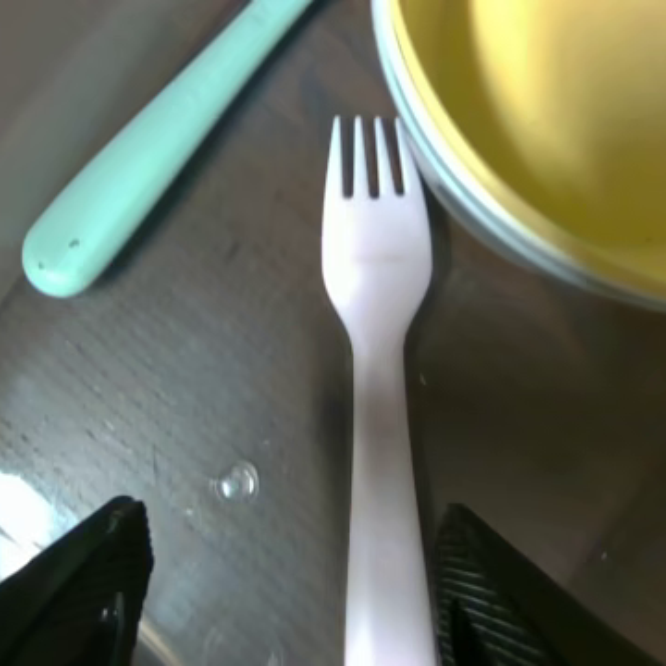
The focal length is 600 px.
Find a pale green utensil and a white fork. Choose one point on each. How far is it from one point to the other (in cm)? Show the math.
Pale green utensil: pixel (82, 230), depth ~ 14.9 cm
White fork: pixel (374, 228), depth ~ 14.2 cm
Difference in the image plane ~ 7.2 cm
Depth difference = 14.9 - 14.2 = 0.7 cm
Total distance = sqrt(difference in the image plane**2 + depth difference**2) = sqrt(7.2**2 + 0.7**2) = 7.2 cm
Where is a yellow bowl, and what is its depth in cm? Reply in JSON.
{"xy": [646, 135], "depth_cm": 13.4}
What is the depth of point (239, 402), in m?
0.153
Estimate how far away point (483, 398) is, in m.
0.150
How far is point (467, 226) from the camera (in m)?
0.151
